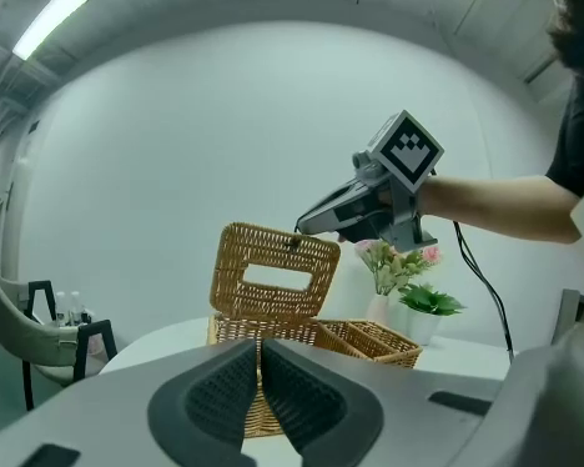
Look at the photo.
1. Locate any box with one point.
(x=360, y=339)
